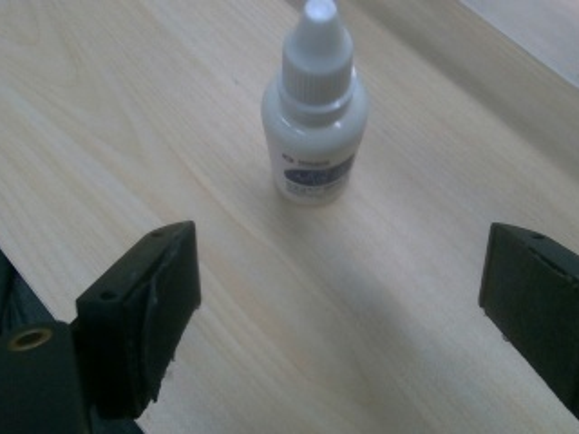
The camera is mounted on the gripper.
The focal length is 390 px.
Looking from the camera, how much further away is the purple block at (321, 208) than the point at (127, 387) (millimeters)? Not visible.
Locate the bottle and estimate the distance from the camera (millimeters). (313, 113), 100 millimeters
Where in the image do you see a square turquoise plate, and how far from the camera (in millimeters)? Not found.
